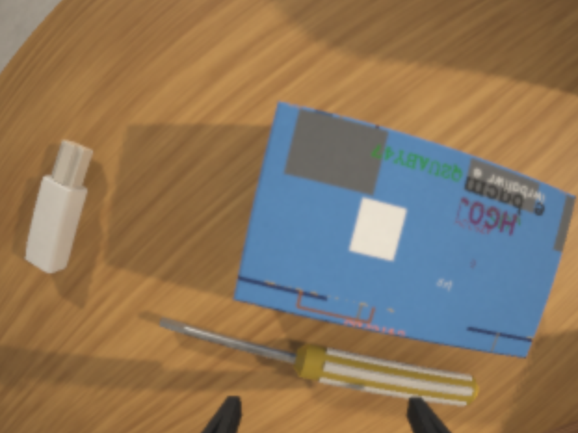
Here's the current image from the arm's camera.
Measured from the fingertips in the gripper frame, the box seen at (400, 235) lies two centimetres right, six centimetres up and two centimetres back.
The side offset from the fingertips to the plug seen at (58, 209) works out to ten centimetres left.
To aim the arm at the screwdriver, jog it one centimetre right and one centimetre up.
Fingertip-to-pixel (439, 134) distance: ten centimetres.
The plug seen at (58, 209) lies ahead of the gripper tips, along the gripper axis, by one centimetre.
